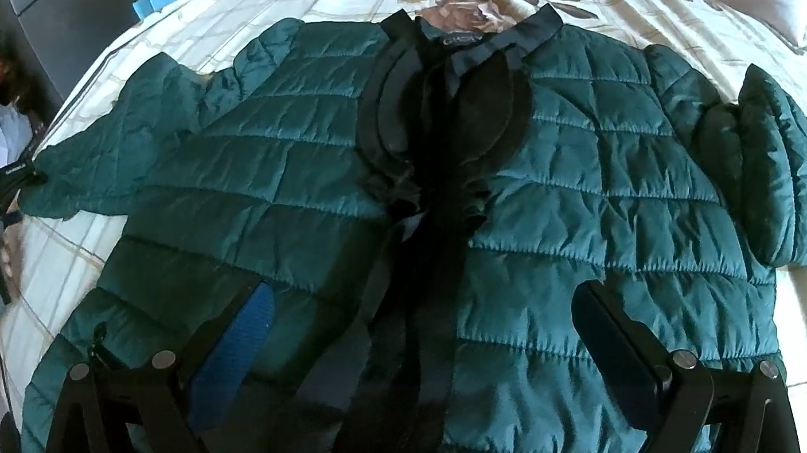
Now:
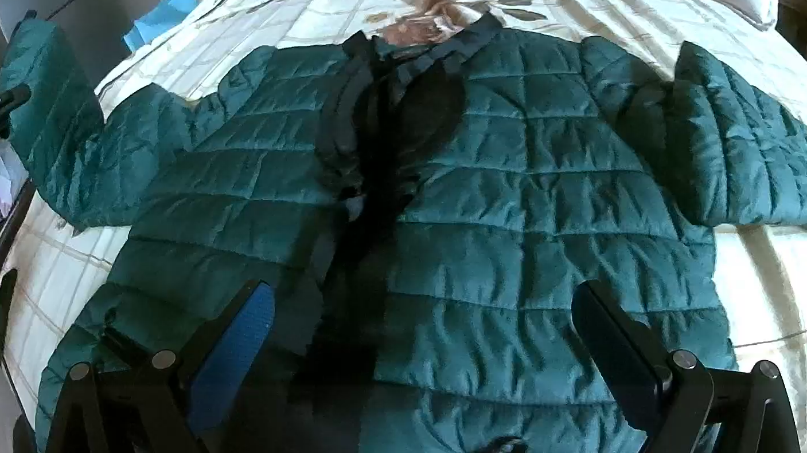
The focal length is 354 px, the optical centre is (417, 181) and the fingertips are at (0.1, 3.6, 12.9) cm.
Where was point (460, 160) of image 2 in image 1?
[531, 174]
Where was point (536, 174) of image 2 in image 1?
[614, 198]
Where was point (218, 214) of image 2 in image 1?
[232, 219]
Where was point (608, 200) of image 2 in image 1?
[688, 233]
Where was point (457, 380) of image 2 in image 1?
[542, 444]
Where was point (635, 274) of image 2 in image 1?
[714, 319]
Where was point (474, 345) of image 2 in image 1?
[562, 404]
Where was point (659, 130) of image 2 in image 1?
[735, 160]
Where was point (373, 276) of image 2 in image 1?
[438, 319]
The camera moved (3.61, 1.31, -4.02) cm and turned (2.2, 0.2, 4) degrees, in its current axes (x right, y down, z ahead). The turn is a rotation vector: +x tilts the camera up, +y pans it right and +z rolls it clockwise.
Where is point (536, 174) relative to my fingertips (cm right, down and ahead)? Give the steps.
Same point in image 1: (614, 198)
Lens distortion: too large to triangulate
Depth ≈ 21.8 cm
Right of the camera ≈ 7.6 cm
Down from the camera ≈ -0.4 cm
Offset = (right, down, depth) − fingertips = (7.6, -0.4, 21.8) − (0.1, 3.6, 12.9) = (7.5, -4.0, 8.9) cm
Between the fingers? no
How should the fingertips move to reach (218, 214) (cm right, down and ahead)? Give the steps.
Same point in image 1: (232, 219)
Lens distortion: large, but it mostly cancels out here
Without the rotation = (232, 219) rotated by (-2.2, -0.2, -4) degrees = (233, 246)
Shift in y = 246 − 214 = 32 px
Pixels from centre = 246 − 181 = 65 px
Depth = (focal length × move down − pixels from centre × move ahead) ÷ shift = (354 × 1.31 − 65 × (-4.02)) ÷ 32 = (463.74 − (-261.3)) ÷ 32 = 725.04 ÷ 32 = 22.7 cm
Right of the camera ≈ -14.5 cm
Down from the camera ≈ 2.4 cm
Offset = (right, down, depth) − fingertips = (-14.5, 2.4, 22.7) − (0.1, 3.6, 12.9) = (-14.6, -1.2, 9.8) cm
Between the fingers? no
